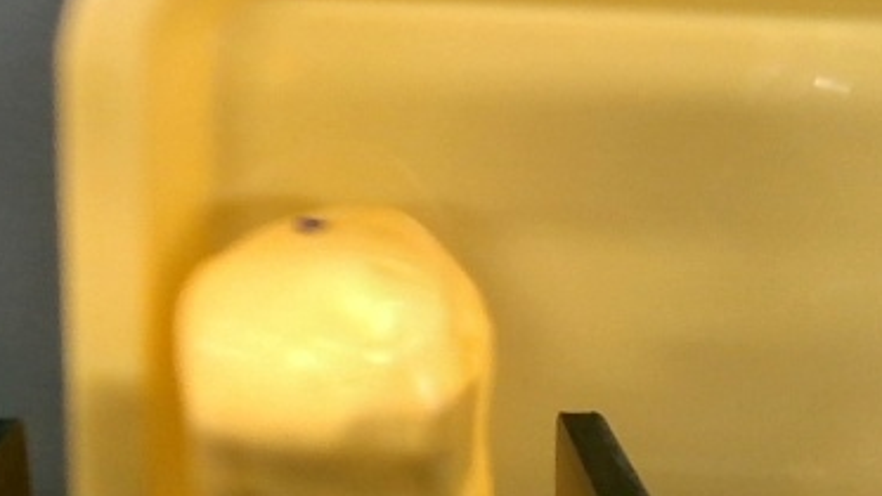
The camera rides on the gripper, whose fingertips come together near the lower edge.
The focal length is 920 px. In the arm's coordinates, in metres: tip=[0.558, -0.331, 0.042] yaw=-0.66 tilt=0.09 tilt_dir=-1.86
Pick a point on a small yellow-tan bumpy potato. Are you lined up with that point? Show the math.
Small yellow-tan bumpy potato: at (336, 416)
Spot straight below the gripper: (295, 476)
Offset right in the picture ≈ 0.007 m
Offset up in the picture ≈ 0.013 m
Picture right, in the arm's axes = (cos(yaw), sin(yaw)) = (cos(-0.66), sin(-0.66)) = (0.790, -0.613)
Picture up, in the arm's axes = (-sin(yaw), cos(yaw)) = (0.613, 0.790)
Move = offset right × picture right + offset up × picture up = 0.007 × (0.790, -0.613) + 0.013 × (0.613, 0.790) = (0.013, 0.006) m
Goal = tip + move = (0.558, -0.331) + (0.013, 0.006) = (0.571, -0.325) m
Length of the move = √(0.013² + 0.006²) = 0.014 m
Lined up (within 0.02 m)? 0.014 < 0.02, so yes
